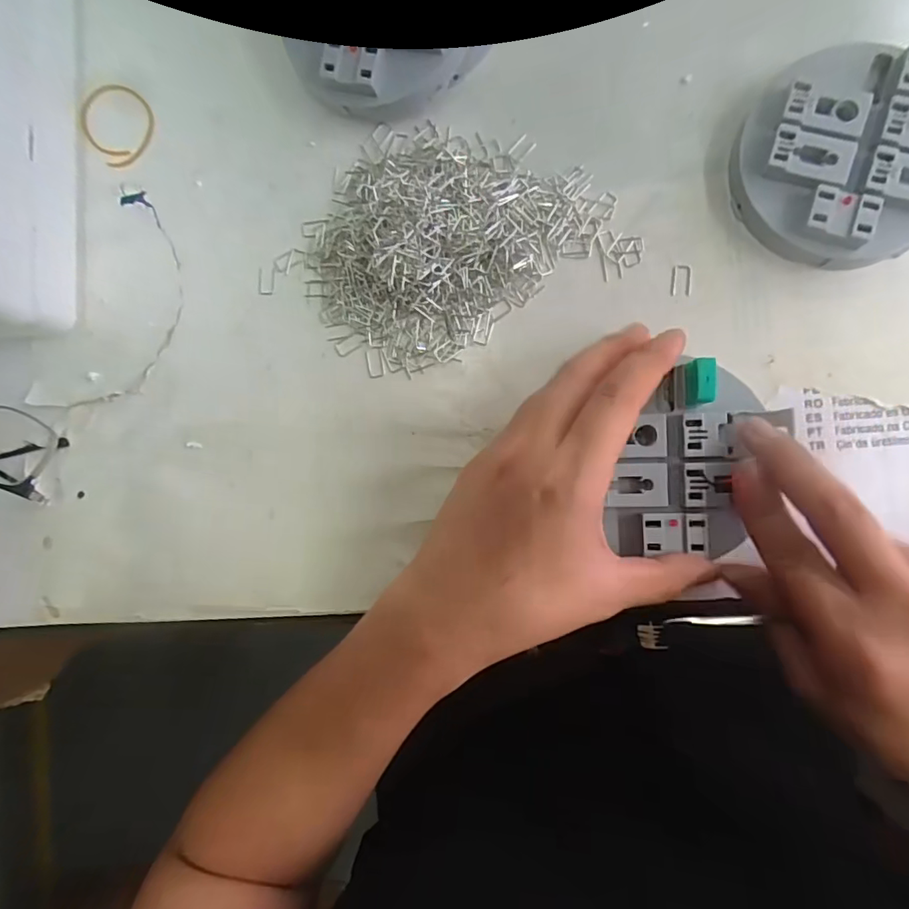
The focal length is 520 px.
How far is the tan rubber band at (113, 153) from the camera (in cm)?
30.6
